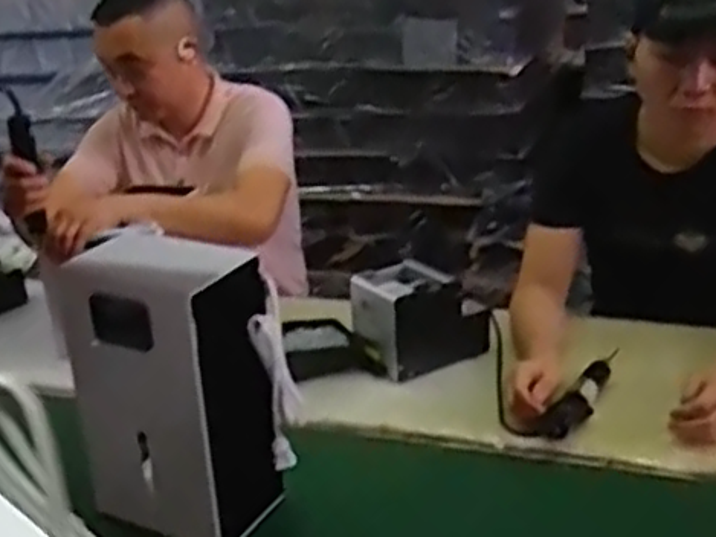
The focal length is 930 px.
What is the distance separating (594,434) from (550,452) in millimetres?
77

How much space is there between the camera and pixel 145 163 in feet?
6.135

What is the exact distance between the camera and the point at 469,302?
4.903ft

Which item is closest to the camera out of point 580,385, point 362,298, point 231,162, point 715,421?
point 715,421

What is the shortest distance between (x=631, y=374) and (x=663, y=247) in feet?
1.595

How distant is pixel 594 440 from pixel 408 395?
0.286 metres

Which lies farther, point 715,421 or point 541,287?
point 541,287

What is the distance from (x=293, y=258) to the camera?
198.2cm

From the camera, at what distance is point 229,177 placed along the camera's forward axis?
1.836 meters

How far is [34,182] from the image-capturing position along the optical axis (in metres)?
1.506

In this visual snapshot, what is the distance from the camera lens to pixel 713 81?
1.306m

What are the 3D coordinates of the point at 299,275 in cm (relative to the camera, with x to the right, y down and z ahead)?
(-12.7, 1.5, 204.0)

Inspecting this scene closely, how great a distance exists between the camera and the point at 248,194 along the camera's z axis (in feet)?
5.693

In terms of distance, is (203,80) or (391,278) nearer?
(391,278)

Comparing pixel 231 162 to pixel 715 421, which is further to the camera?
pixel 231 162

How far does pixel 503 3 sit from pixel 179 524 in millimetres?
2111

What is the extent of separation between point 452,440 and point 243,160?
2.309 ft

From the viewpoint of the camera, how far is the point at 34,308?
1904 mm

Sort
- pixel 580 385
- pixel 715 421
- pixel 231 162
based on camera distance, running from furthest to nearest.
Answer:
pixel 231 162
pixel 580 385
pixel 715 421

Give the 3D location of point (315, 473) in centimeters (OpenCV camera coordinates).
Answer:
(-5.5, 26.6, 120.4)

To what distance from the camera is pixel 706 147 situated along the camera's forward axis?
4.617 ft

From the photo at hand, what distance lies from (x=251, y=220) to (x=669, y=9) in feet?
2.623

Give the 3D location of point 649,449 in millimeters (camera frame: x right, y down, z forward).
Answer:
(393, 244, 1278)
